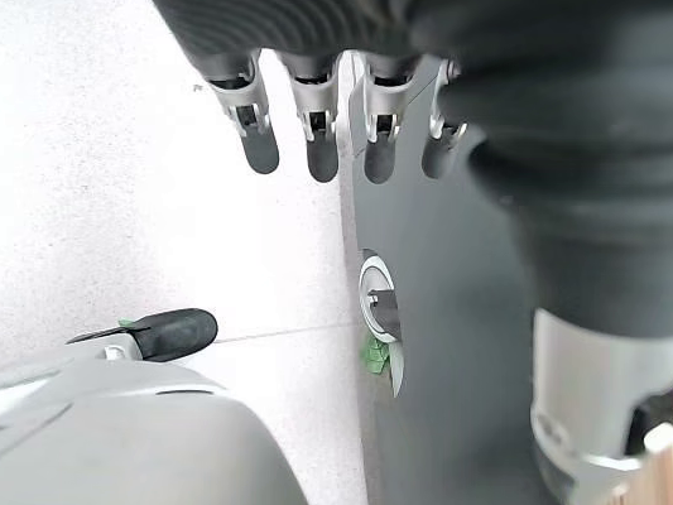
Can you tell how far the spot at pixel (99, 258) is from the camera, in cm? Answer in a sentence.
Relative to the camera, the spot at pixel (99, 258) sits at a depth of 59.3cm.
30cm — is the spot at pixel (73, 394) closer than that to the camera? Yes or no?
yes
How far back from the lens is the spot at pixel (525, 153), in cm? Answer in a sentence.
Measured from the camera, the spot at pixel (525, 153) is 5.5cm away.
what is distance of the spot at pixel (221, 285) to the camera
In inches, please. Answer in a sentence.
The distance from the camera to the spot at pixel (221, 285) is 24.8in.
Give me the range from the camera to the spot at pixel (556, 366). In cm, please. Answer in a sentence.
The spot at pixel (556, 366) has a depth from the camera of 6.8cm.
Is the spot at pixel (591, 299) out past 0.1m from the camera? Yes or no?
no
